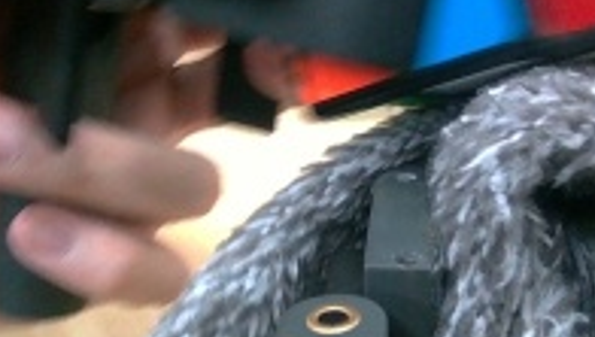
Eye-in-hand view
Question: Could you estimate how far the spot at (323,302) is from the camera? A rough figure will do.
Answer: About 0.07 m

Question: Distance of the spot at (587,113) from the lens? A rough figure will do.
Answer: About 0.07 m

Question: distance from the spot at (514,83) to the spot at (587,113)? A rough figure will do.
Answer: About 0.01 m

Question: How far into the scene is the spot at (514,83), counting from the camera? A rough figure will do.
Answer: About 0.08 m

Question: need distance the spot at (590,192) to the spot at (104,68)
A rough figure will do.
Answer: About 0.12 m

